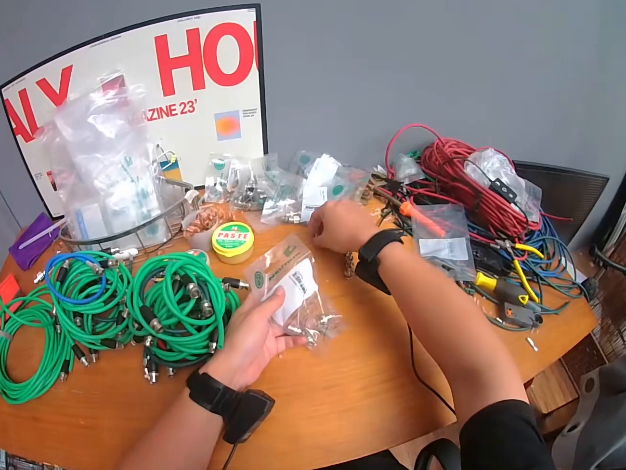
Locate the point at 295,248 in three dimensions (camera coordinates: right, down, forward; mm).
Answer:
(-26, 20, 432)

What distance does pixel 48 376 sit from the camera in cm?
27.7

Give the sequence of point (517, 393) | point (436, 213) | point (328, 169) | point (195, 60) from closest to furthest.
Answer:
1. point (517, 393)
2. point (195, 60)
3. point (436, 213)
4. point (328, 169)

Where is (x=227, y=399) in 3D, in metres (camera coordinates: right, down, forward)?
(-0.091, 0.179, 0.276)

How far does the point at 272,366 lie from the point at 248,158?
438 mm

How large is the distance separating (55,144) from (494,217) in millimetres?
865

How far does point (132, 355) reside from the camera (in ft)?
1.136

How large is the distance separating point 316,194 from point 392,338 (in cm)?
32.0

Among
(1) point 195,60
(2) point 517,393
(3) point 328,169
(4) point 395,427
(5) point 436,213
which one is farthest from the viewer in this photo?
(3) point 328,169

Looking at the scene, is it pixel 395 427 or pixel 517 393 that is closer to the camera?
pixel 517 393

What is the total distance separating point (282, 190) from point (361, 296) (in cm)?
26.4

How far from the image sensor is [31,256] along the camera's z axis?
448 millimetres

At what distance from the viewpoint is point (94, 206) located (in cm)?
42.9

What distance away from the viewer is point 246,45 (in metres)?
0.464

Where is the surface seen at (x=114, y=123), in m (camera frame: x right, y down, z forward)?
(-0.346, -0.207, 0.411)

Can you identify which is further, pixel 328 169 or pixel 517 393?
pixel 328 169

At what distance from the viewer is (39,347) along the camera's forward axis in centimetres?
34.4

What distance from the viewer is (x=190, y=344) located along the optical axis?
0.328 meters

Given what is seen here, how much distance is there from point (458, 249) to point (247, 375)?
1.425 feet

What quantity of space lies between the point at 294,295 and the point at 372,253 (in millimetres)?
116

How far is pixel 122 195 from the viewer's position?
447 millimetres

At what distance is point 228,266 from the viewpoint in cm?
50.6

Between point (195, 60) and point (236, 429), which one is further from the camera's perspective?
point (195, 60)
